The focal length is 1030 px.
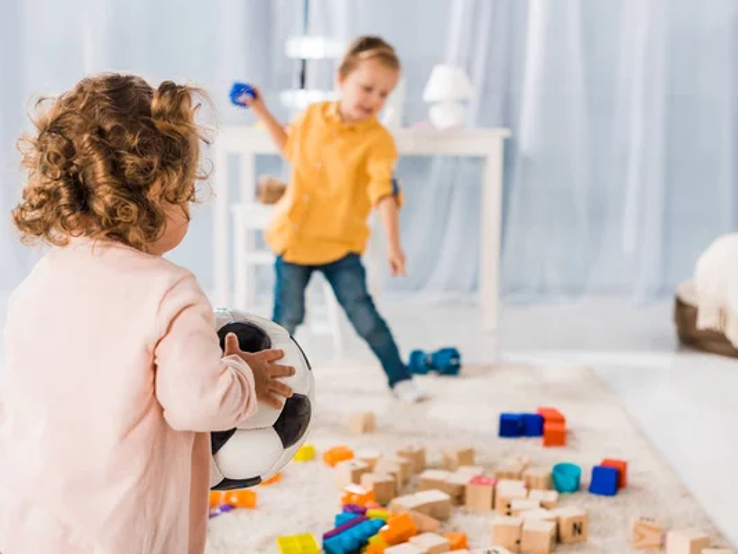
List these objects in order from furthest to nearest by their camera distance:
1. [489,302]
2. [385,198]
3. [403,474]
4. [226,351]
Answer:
[489,302]
[385,198]
[403,474]
[226,351]

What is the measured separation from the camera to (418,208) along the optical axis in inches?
150

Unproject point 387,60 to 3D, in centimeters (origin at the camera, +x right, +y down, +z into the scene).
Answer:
(4, -48, 229)

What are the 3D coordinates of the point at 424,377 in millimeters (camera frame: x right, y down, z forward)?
(141, 256, 2616)

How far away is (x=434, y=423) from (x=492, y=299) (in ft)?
3.61

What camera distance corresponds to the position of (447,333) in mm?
3222

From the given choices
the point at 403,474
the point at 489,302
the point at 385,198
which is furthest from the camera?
the point at 489,302

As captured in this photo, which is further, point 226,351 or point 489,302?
point 489,302

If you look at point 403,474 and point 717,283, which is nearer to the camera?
point 403,474

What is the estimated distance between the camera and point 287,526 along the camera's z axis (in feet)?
5.33

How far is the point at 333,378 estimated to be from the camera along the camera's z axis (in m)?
2.57

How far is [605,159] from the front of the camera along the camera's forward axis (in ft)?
12.5

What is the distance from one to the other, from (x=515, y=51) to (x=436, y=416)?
6.26 ft

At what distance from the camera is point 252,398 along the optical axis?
42.1 inches

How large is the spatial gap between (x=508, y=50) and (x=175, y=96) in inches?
114

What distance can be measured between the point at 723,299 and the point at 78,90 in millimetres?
1666

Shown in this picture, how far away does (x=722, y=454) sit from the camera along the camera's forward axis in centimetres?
208

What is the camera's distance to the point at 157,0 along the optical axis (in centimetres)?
373

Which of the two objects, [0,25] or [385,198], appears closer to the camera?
[385,198]

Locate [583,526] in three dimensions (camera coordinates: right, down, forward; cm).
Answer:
(33, 39, 159)

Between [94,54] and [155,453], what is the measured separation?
2.93 metres

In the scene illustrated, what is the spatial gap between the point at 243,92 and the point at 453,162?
1570mm

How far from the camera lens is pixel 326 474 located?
1873 mm
